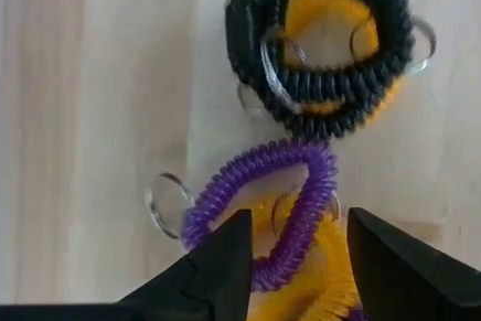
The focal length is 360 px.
Which side of the black keychain at <324, 75> do I nudge, right or left, so it ends up farther from the middle of the image? Answer: left
Treating the image as a 2D array with row 0 at the bottom, is the purple keychain at <275, 209> in a higher-numbered row than the black keychain at <324, 75>? Answer: no
